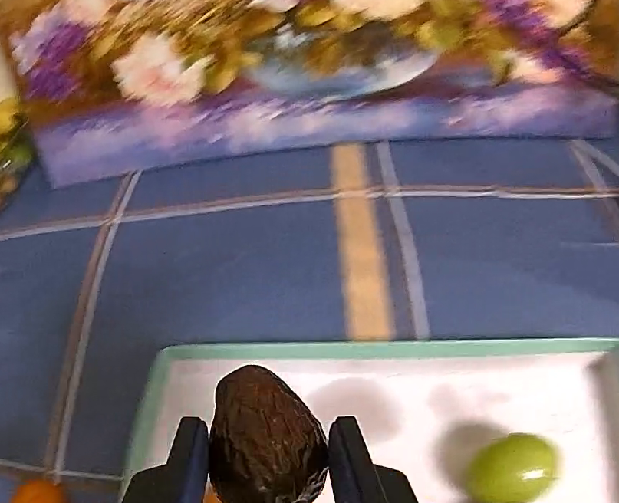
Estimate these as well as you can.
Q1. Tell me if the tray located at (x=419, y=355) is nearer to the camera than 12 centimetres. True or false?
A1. false

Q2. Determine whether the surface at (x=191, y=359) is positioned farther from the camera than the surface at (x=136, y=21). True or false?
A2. false

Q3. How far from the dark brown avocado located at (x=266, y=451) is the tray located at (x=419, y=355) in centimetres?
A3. 16.7

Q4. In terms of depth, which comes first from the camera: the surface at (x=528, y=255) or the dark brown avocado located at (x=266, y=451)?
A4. dark brown avocado located at (x=266, y=451)

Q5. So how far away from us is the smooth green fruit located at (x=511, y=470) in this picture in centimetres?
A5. 19.5

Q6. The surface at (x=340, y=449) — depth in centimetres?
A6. 10.1

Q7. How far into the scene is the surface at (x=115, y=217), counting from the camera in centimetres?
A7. 39.0

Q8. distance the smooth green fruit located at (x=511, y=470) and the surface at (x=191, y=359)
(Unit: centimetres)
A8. 19.0

